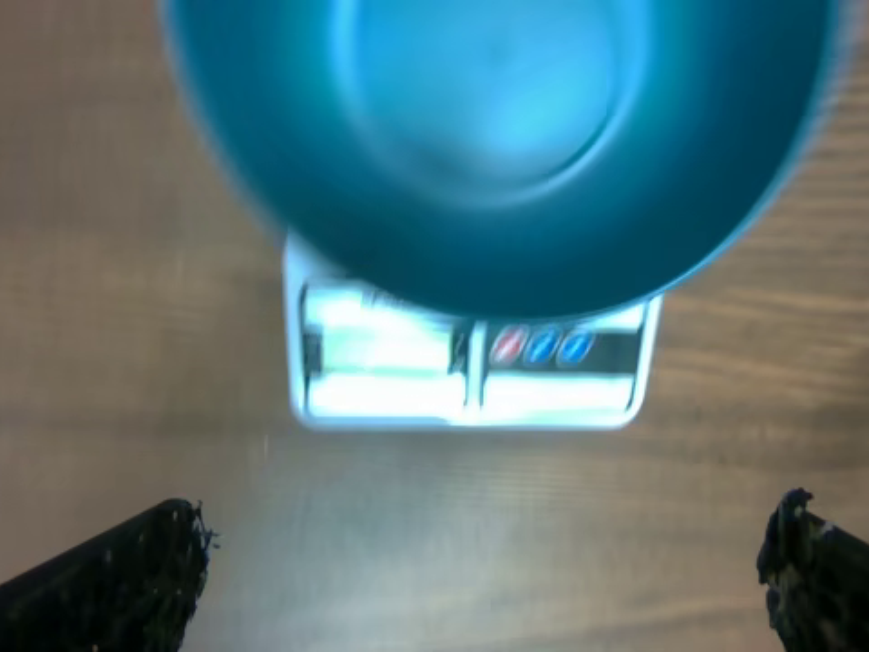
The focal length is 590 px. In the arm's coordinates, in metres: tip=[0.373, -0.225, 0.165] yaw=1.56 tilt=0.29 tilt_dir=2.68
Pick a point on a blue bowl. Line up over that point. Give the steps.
Blue bowl: pixel (520, 153)
Where the gripper would land: (443, 337)
Offset right in the picture ≈ 0.027 m
Offset up in the picture ≈ 0.072 m
Picture right, in the arm's axes = (cos(yaw), sin(yaw)) = (cos(1.56), sin(1.56)) = (0.011, 1.000)
Picture up, in the arm's axes = (-sin(yaw), cos(yaw)) = (-1.000, 0.011)
Move = offset right × picture right + offset up × picture up = 0.027 × (0.011, 1.000) + 0.072 × (-1.000, 0.011) = (-0.072, 0.028) m
Goal = tip + move = (0.373, -0.225) + (-0.072, 0.028) = (0.301, -0.197) m
Length of the move = √((-0.072)² + 0.028²) = 0.077 m
Lined up already (within 0.02 m)? 0.077 ≥ 0.02, so no
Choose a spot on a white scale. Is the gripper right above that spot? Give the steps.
White scale: pixel (401, 364)
Where the gripper would land: (443, 337)
Offset right in the picture ≈ -0.018 m
Offset up in the picture ≈ -0.011 m
Picture right, in the arm's axes = (cos(yaw), sin(yaw)) = (cos(1.56), sin(1.56)) = (0.011, 1.000)
Picture up, in the arm's axes = (-sin(yaw), cos(yaw)) = (-1.000, 0.011)
Move = offset right × picture right + offset up × picture up = -0.018 × (0.011, 1.000) + (-0.011) × (-1.000, 0.011) = (0.011, -0.018) m
Goal = tip + move = (0.373, -0.225) + (0.011, -0.018) = (0.384, -0.243) m
Length of the move = √(0.011² + (-0.018)²) = 0.021 m
Lined up (within 0.02 m)? 0.021 ≥ 0.02, so no
